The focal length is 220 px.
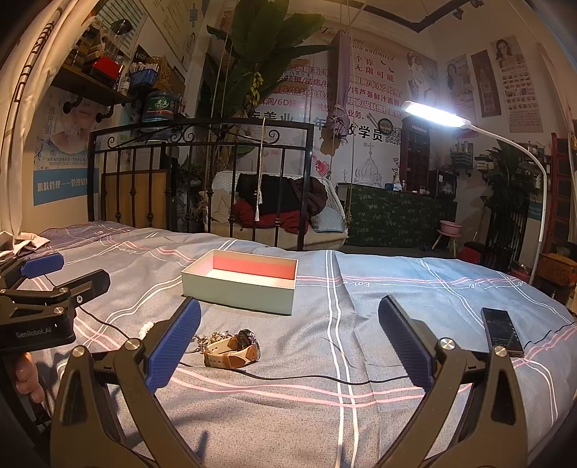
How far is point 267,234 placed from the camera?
1559 millimetres

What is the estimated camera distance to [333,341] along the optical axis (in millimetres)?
273

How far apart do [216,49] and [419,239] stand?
3.66m

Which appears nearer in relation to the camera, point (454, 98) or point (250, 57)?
point (250, 57)

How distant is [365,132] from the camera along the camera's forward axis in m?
2.71

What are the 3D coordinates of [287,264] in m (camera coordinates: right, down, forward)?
(-0.001, 0.068, 0.482)

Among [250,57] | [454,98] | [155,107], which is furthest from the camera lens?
[454,98]

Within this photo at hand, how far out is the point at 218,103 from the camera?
2.02 m

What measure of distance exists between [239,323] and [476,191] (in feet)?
11.16

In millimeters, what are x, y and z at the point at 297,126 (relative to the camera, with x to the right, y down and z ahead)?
(47, -516, 987)

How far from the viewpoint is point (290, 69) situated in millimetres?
2411

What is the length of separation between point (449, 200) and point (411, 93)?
180.0 centimetres

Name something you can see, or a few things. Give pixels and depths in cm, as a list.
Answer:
- glaring white lamp (435, 113): 40.1 cm
- bedspread (361, 288): 42.8 cm

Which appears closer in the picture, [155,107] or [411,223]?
[155,107]

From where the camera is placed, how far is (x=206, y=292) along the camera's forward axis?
352mm

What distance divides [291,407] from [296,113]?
2960 millimetres

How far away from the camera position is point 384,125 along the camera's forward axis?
106.39 inches

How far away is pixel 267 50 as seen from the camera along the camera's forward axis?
158.1 cm
